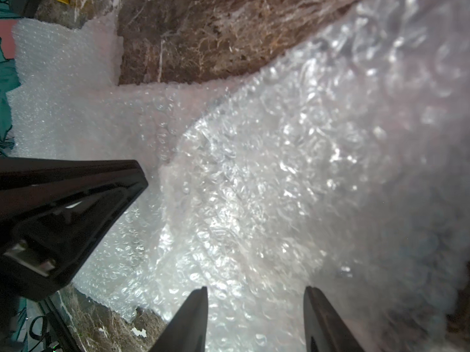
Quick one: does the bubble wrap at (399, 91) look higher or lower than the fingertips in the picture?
higher
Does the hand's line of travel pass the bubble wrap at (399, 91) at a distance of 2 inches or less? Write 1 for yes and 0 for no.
0
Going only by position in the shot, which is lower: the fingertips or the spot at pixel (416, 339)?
the spot at pixel (416, 339)
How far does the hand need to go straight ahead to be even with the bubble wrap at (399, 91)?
36 millimeters
